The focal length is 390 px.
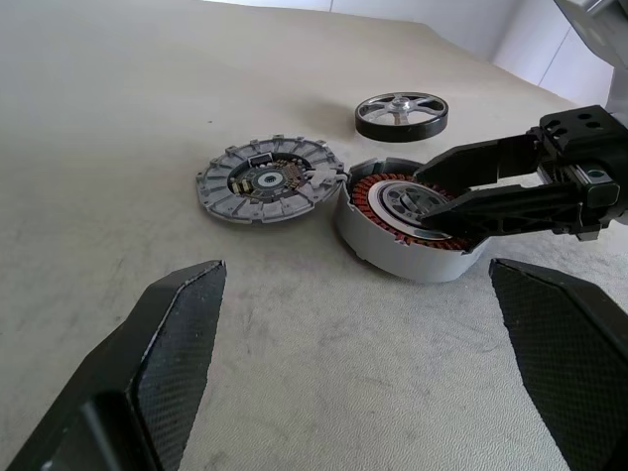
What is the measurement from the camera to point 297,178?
0.25 m

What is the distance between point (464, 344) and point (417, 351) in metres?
0.03

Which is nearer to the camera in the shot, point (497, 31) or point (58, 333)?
point (58, 333)

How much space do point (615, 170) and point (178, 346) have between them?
0.19 meters

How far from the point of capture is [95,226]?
0.20 metres

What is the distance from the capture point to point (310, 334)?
175 mm

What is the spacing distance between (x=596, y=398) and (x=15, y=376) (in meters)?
0.17

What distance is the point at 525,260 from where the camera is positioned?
0.810 feet

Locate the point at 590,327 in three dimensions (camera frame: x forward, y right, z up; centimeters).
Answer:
(6.6, 4.8, -1.6)

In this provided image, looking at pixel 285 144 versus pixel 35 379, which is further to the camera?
pixel 285 144

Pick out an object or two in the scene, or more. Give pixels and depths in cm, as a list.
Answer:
- motor housing (408,228): 20.8 cm
- lid (269,179): 25.0 cm
- spoked rotor (400,114): 33.1 cm

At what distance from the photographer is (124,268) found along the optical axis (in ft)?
0.61

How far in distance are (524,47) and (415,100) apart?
0.73 meters

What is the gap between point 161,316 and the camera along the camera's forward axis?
2.69 inches

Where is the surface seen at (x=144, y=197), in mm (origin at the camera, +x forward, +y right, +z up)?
(230, -100, 22)

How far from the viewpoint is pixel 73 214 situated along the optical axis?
208 millimetres

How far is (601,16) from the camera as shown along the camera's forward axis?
152 mm

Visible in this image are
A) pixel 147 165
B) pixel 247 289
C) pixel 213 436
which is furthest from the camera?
pixel 147 165
